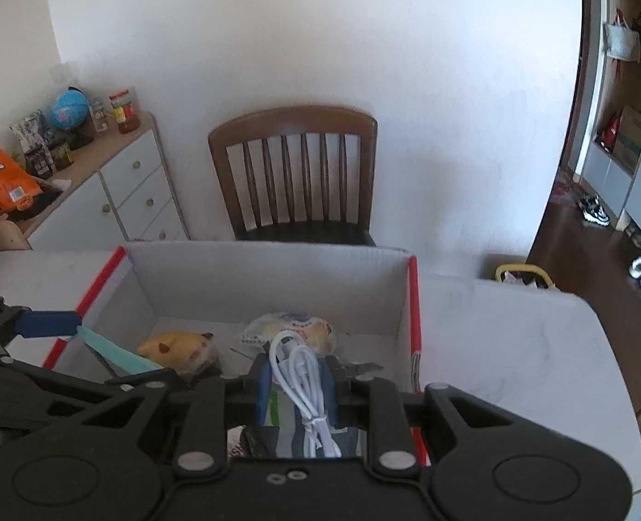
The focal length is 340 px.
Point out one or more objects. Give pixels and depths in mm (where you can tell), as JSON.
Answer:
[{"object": "yellow-rimmed bin", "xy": [521, 277], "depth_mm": 1086}, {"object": "white drawer cabinet", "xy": [131, 189], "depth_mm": 867}, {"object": "coiled white cable", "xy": [301, 373]}]

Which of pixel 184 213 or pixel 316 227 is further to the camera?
pixel 184 213

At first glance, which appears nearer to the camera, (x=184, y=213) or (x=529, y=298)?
(x=529, y=298)

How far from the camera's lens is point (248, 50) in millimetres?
793

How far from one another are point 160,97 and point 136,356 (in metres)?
0.989

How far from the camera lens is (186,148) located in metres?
1.013

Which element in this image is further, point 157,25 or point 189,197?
point 189,197

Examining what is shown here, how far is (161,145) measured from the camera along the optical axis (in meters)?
1.008

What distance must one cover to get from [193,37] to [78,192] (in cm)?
53.1

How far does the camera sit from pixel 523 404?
0.265 metres

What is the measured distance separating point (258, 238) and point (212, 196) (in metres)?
0.270

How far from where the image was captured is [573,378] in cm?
27.6

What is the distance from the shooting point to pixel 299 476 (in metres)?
0.052

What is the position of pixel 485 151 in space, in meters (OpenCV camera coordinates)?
(0.494, -0.327, 0.898)

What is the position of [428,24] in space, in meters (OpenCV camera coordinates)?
(0.284, -0.605, 0.691)

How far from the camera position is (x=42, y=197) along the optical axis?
535 mm

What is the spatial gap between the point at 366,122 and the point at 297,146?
0.212 metres

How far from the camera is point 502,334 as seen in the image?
32.9 cm
